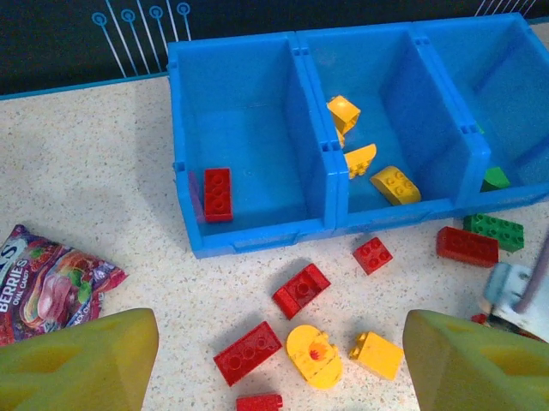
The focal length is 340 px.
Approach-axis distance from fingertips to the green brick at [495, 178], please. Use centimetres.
32.6
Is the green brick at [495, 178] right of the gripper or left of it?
right
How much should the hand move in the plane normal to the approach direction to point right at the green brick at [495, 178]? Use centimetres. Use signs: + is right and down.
27.2, 8.8
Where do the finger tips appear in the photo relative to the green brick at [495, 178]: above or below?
below
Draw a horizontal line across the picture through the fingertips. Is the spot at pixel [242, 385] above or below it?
below
